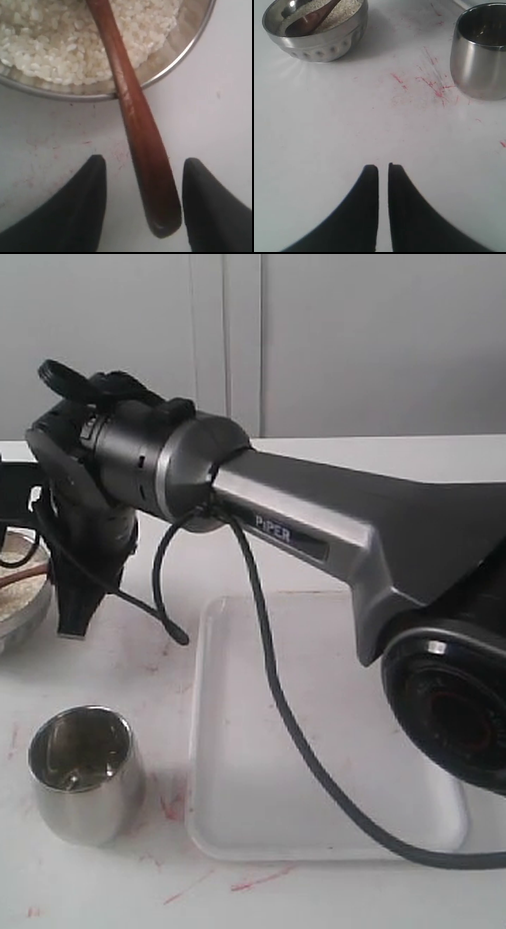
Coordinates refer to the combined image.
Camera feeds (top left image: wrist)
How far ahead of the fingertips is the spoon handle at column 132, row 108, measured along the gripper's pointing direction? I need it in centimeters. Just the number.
0.6
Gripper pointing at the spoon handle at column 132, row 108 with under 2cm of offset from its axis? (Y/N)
N
